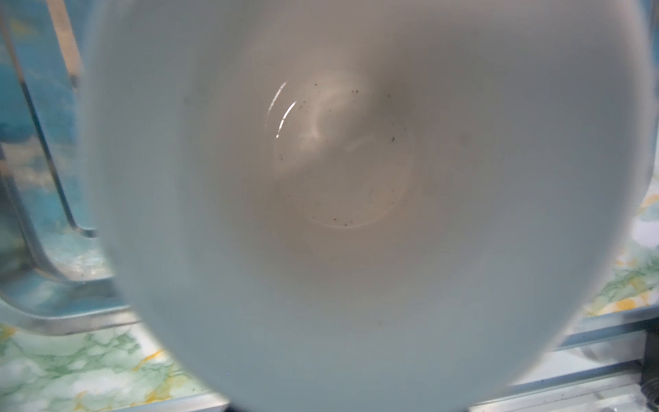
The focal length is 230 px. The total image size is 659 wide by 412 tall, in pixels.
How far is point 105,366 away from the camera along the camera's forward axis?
128 mm

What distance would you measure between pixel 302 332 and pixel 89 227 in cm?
13.5

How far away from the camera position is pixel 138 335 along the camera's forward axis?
127mm

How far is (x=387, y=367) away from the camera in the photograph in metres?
0.047

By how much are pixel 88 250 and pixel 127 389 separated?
79mm

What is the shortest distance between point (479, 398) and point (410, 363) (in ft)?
0.040

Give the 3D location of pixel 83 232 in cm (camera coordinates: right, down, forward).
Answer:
(-13.0, 1.9, 11.5)

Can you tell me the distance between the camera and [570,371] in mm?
163

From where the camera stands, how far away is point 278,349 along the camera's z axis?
0.046m

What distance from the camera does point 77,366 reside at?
126mm

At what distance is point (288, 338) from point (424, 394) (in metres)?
0.028

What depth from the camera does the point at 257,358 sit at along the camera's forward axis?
0.043 m

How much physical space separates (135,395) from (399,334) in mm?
173

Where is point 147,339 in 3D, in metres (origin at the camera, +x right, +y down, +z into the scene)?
(-0.109, 0.077, 0.128)

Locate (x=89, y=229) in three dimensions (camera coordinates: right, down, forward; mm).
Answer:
(-127, 18, 115)

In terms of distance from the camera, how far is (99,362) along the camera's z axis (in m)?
0.127

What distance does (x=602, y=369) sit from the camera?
0.543ft
